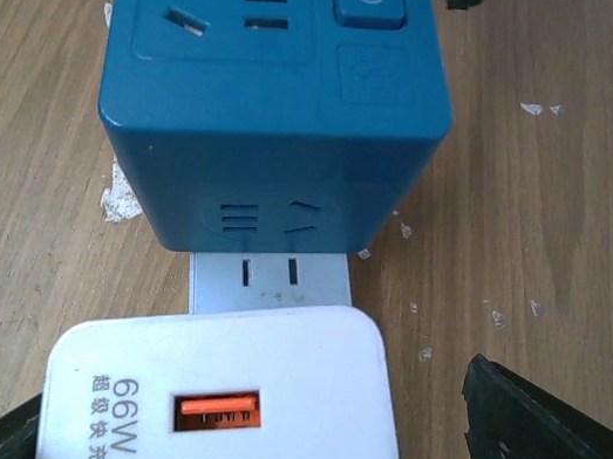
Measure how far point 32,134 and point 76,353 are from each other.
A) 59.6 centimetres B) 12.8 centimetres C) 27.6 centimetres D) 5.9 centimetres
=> B
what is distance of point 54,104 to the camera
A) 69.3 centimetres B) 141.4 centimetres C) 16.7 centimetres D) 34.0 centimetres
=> C
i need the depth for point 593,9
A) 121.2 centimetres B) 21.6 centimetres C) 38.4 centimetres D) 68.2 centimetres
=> B
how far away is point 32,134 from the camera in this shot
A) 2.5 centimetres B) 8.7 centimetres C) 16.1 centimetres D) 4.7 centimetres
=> C
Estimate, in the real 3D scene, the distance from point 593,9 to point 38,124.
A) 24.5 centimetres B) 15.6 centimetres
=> A
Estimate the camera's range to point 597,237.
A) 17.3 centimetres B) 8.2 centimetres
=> A
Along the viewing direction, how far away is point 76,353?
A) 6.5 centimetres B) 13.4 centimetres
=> A
